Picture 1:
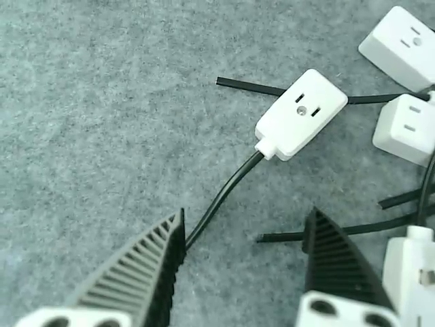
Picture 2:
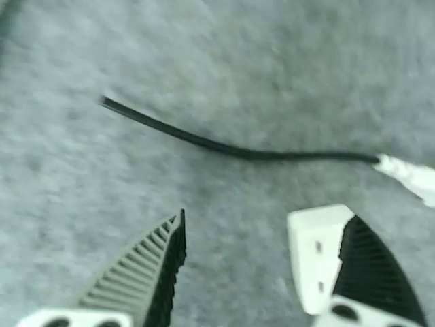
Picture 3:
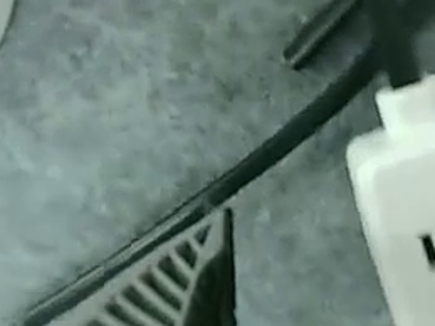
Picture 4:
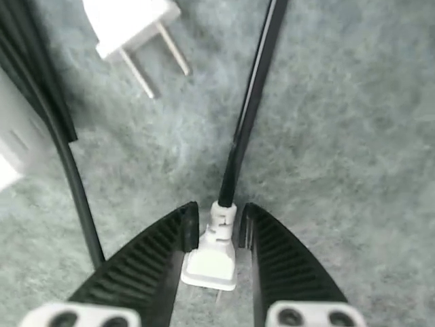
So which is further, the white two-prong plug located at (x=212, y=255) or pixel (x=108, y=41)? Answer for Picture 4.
the white two-prong plug located at (x=212, y=255)
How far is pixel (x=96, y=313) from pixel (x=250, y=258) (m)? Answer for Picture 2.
0.097 m
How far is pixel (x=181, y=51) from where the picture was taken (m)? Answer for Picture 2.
0.120 m
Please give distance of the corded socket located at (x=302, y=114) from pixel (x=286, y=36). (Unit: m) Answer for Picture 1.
0.059 m
